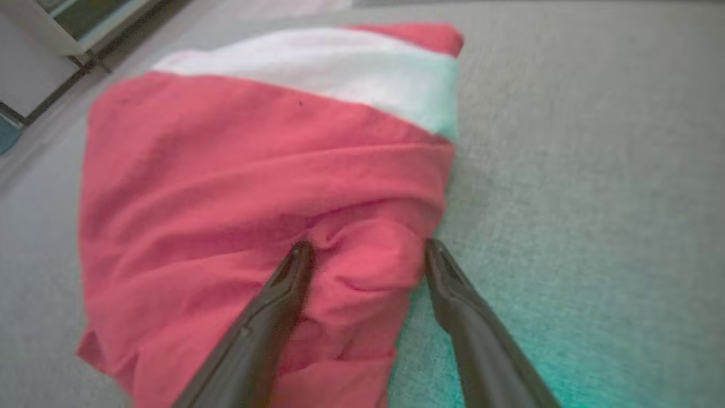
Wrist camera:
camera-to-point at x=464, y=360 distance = 7.1 centimeters
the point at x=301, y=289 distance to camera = 8.9 centimeters
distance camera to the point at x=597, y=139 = 12.1 centimeters
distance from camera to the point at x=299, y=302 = 8.7 centimeters
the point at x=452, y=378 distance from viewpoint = 9.2 centimeters
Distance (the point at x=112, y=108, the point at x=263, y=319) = 13.1 centimeters
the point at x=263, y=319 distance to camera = 7.4 centimeters
